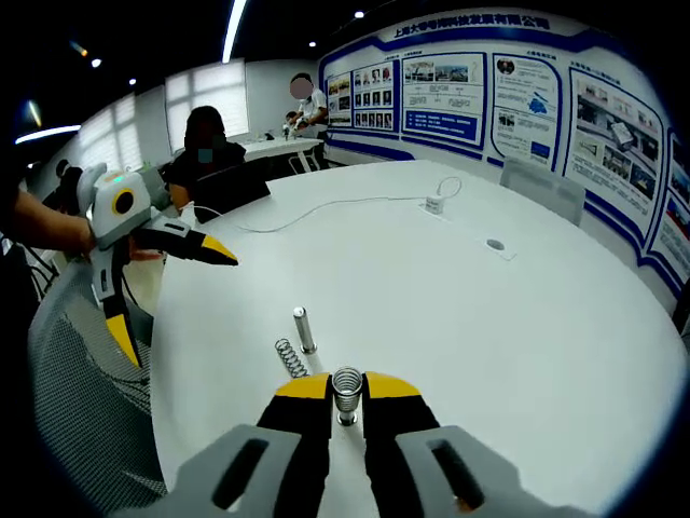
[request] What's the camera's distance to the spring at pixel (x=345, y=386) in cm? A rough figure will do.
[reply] 11 cm.
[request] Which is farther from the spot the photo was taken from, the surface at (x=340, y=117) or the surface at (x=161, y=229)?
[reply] The surface at (x=340, y=117).
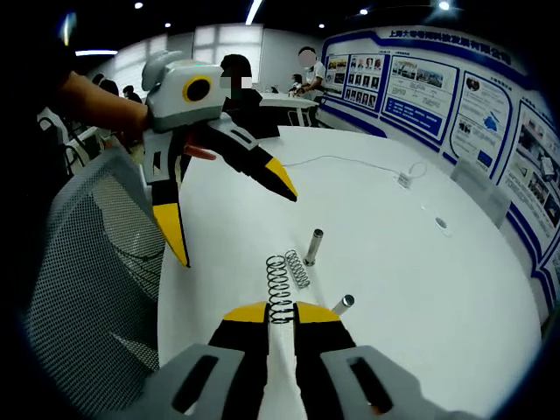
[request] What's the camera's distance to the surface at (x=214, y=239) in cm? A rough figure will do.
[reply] 26 cm.
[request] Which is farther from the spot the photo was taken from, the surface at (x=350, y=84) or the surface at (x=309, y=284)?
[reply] The surface at (x=350, y=84).
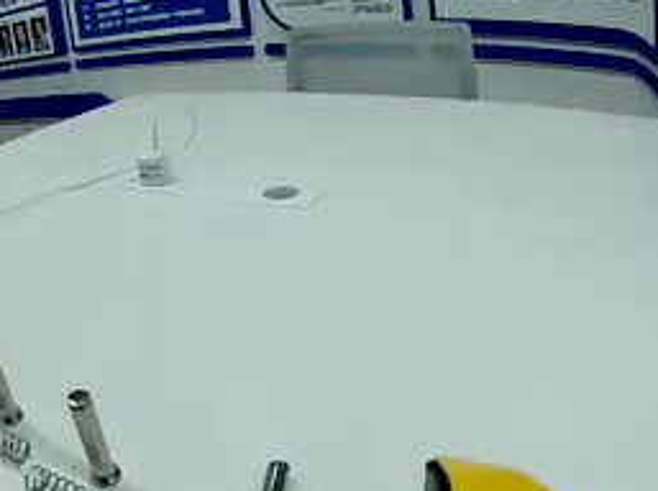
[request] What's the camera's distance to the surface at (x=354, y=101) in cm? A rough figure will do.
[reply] 108 cm.
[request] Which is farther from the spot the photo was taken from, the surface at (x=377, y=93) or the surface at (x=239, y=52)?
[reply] The surface at (x=239, y=52).
